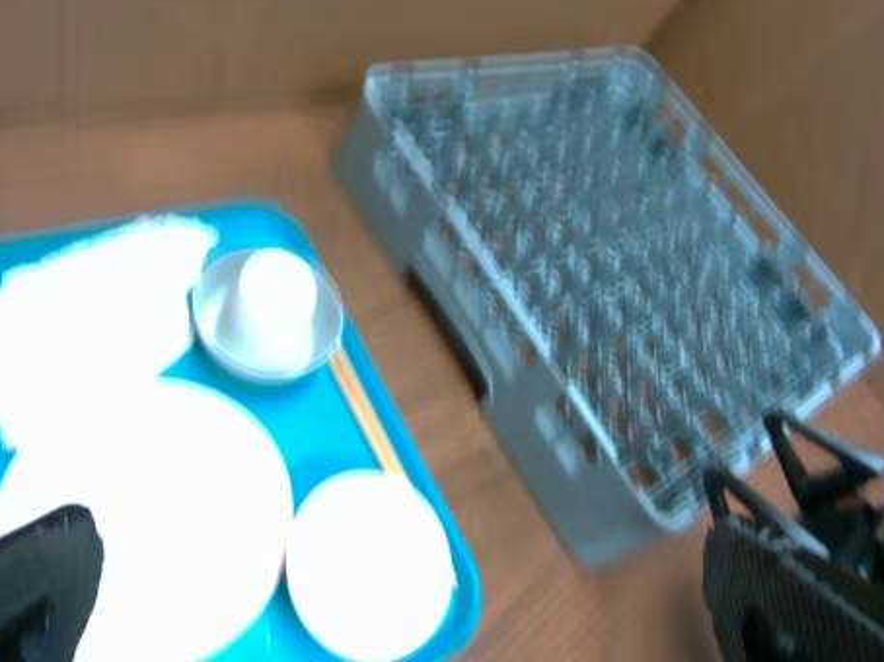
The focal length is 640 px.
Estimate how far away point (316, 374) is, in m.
0.540
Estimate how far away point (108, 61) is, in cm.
54.3
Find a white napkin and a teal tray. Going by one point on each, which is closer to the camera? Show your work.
White napkin: at (80, 328), depth: about 44.4 cm
Teal tray: at (328, 450), depth: about 51.1 cm
Depths: 44.4 < 51.1
Closer to the camera: white napkin
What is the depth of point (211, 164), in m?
0.615
